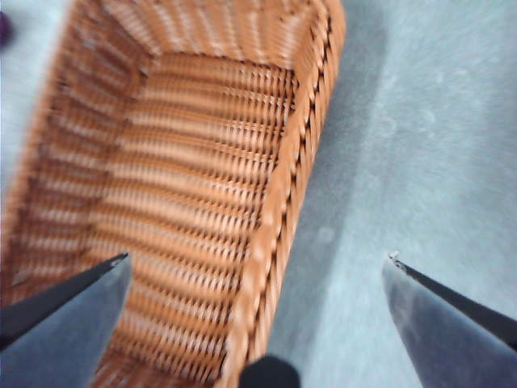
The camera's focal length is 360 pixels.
whats the distance gripper tips -> the brown woven basket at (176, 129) -> roughly 17.7 cm
